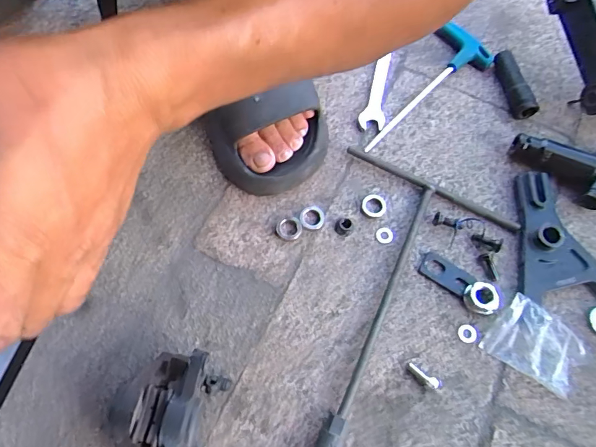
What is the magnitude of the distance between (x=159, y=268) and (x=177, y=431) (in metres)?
0.150

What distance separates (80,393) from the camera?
0.362m

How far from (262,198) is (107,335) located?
187 millimetres

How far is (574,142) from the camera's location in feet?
1.536

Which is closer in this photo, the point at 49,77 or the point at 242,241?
the point at 49,77

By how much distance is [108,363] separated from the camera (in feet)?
1.221

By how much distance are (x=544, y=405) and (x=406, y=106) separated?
308mm

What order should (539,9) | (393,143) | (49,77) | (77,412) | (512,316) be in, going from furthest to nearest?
(539,9), (393,143), (512,316), (77,412), (49,77)

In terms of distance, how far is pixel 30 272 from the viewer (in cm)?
15.4

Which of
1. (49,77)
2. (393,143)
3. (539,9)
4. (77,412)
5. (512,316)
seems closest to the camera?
(49,77)

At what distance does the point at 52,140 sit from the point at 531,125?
48.1 centimetres

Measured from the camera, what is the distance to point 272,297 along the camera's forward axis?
1.312ft

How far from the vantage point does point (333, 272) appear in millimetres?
412

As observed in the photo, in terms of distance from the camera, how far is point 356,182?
448 millimetres

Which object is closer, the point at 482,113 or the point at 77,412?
the point at 77,412

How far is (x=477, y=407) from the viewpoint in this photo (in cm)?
37.7

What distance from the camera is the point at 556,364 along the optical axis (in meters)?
0.380

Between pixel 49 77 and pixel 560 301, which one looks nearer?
pixel 49 77

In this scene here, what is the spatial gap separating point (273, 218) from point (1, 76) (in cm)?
29.5

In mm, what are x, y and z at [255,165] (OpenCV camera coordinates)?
(-40, -55, 421)

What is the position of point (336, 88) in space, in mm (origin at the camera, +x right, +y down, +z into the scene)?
(42, -148, 484)

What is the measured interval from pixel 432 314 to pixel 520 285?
85 mm

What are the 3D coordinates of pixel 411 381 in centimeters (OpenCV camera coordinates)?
(9.6, 13.5, 38.2)
